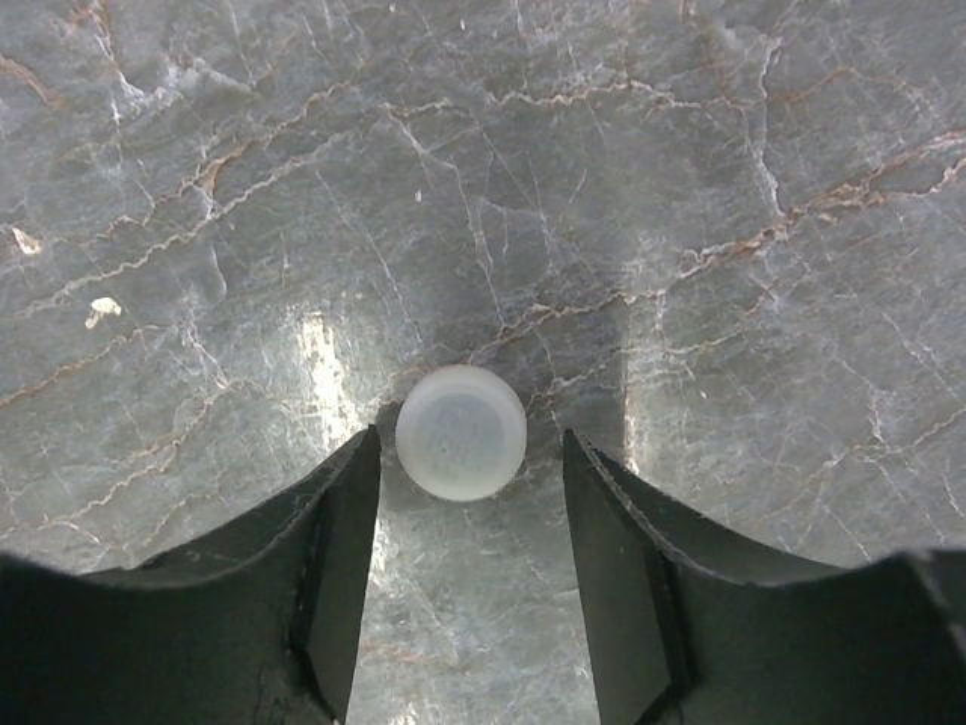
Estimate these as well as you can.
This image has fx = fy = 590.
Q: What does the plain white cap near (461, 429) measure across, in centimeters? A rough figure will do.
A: ~3 cm
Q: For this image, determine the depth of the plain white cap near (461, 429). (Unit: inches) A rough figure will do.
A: ~6 in
